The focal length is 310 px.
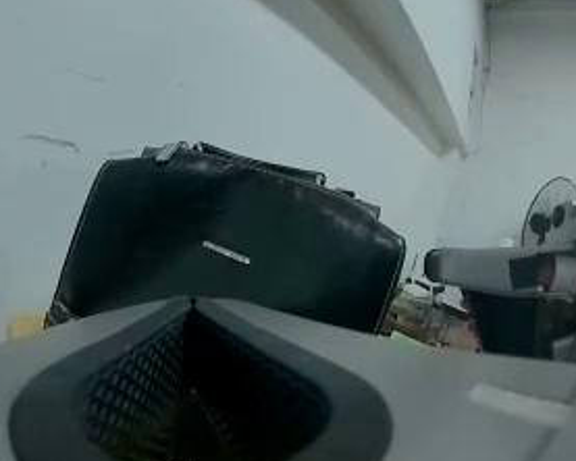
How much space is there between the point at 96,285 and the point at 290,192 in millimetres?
174

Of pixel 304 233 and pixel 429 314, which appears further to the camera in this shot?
pixel 429 314

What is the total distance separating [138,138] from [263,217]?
290 mm

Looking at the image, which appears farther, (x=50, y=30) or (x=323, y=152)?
(x=323, y=152)

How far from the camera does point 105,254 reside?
230mm

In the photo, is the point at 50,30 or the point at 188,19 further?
the point at 188,19

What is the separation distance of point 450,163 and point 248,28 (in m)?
2.363

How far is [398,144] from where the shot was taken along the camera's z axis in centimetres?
137.1

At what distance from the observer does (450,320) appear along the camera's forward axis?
2781mm

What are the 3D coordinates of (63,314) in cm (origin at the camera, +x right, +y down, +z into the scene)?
(-18.5, 8.4, 22.9)

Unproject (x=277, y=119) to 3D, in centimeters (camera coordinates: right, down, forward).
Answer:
(-1.5, -23.6, 65.4)

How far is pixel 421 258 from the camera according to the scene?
2.534m

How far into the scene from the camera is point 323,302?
237 mm

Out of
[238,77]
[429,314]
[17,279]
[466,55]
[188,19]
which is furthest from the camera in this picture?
[429,314]

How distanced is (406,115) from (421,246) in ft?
4.343

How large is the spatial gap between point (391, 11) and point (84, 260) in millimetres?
854

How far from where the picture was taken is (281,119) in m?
0.665

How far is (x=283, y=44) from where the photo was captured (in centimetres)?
58.8

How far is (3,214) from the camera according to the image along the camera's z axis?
29.1 cm

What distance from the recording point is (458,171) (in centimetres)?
270.7

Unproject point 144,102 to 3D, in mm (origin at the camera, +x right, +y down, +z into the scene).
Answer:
(-203, -183, 393)

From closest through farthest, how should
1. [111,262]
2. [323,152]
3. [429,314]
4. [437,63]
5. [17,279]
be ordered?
1. [111,262]
2. [17,279]
3. [323,152]
4. [437,63]
5. [429,314]

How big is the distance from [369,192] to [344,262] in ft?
3.463
